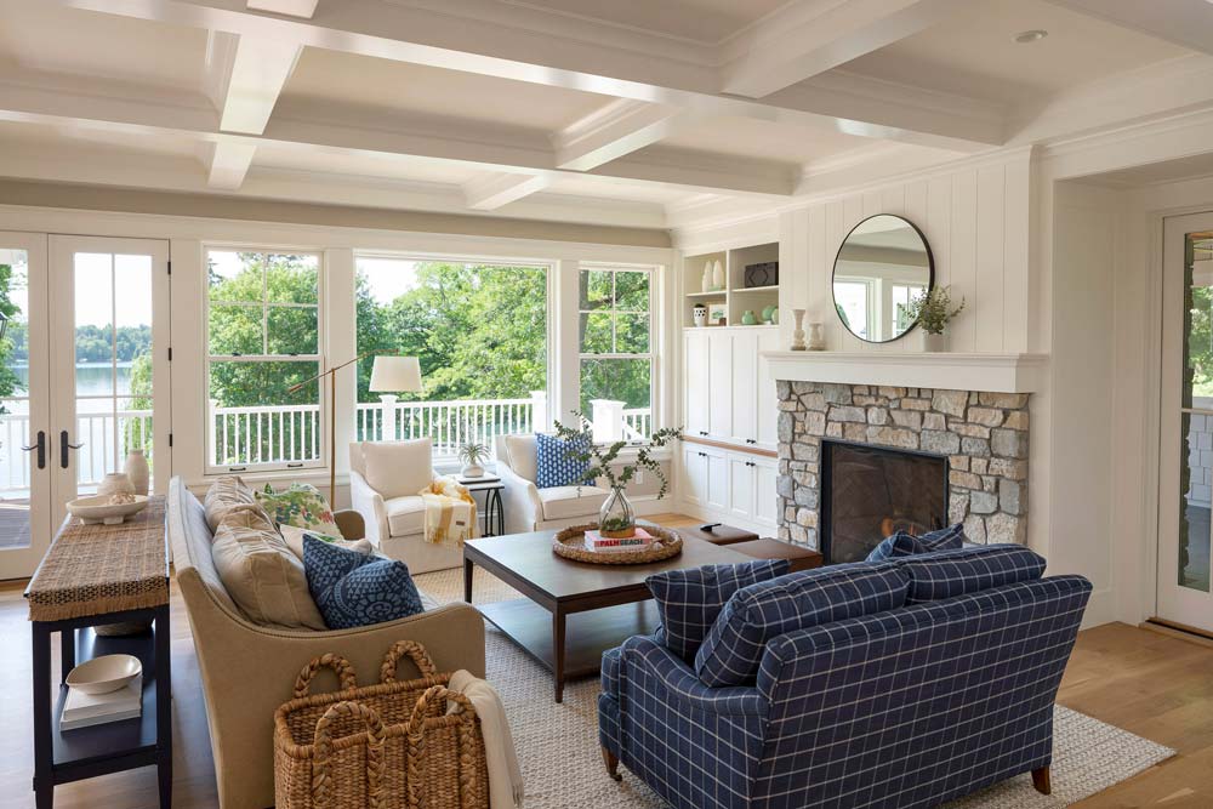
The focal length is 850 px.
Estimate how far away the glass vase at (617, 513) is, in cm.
422.3
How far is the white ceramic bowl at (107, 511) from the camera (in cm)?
329.1
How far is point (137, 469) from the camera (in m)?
3.71
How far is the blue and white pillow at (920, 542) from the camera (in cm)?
299.2
